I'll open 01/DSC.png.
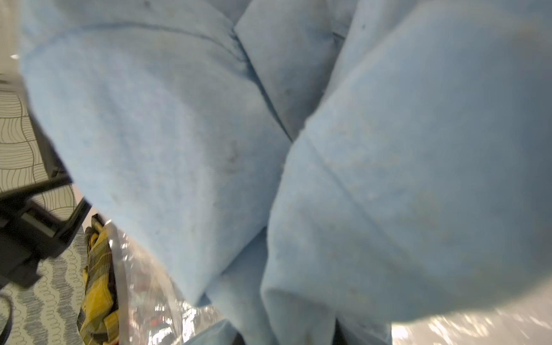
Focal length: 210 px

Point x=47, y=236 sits eight inches from the camera.
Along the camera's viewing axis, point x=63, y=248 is eight inches out.
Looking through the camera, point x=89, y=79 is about two inches away.
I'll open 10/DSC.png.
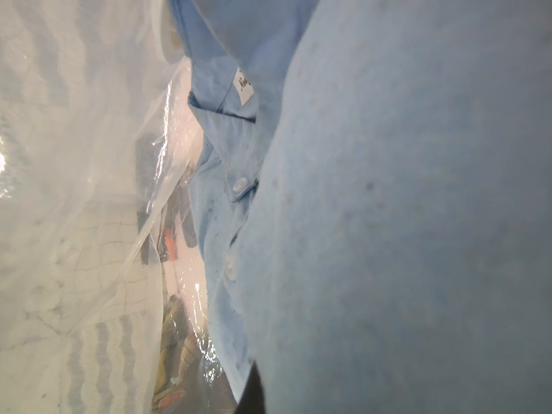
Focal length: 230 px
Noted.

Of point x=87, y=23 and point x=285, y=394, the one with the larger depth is point x=87, y=23.
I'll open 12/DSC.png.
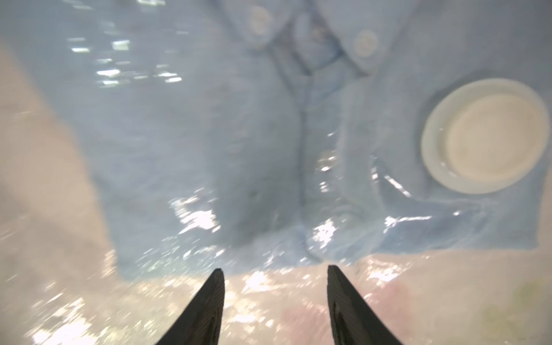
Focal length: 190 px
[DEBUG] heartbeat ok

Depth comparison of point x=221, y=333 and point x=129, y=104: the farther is point x=221, y=333.
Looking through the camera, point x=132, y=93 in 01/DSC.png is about two inches away.
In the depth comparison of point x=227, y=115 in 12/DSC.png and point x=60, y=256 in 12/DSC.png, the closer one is point x=227, y=115 in 12/DSC.png.
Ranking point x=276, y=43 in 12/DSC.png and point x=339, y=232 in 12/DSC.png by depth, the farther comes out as point x=339, y=232 in 12/DSC.png.
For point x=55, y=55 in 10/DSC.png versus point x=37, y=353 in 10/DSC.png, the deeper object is point x=37, y=353 in 10/DSC.png.
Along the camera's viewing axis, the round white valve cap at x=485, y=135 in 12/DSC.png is five inches out.
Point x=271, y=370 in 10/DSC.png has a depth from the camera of three inches.
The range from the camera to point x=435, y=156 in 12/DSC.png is five inches.
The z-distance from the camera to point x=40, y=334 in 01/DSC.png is twenty-two inches.
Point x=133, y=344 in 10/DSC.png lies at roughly twenty-six inches from the camera.
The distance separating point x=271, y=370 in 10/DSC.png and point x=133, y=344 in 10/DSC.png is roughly thirty-one inches.
